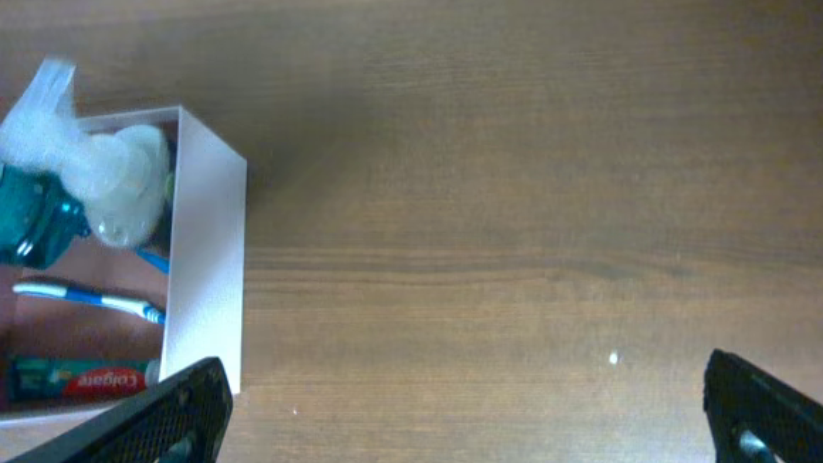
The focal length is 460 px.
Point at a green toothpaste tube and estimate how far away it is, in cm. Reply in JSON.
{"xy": [46, 378], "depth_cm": 34.2}
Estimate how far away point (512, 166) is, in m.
0.383
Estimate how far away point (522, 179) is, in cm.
38.0
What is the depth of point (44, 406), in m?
0.344
